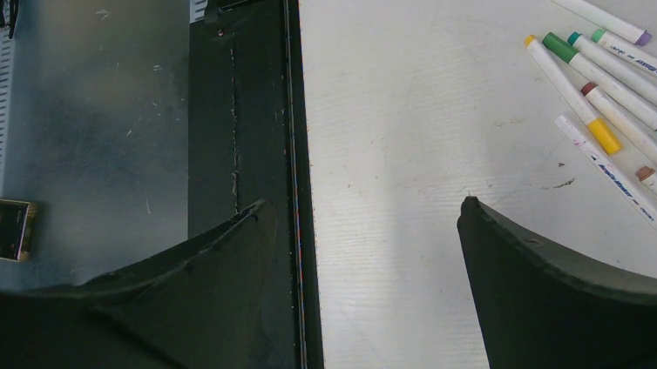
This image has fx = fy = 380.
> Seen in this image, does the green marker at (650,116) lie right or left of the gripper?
right
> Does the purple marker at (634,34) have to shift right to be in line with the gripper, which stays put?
no
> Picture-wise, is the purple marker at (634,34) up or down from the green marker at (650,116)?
up
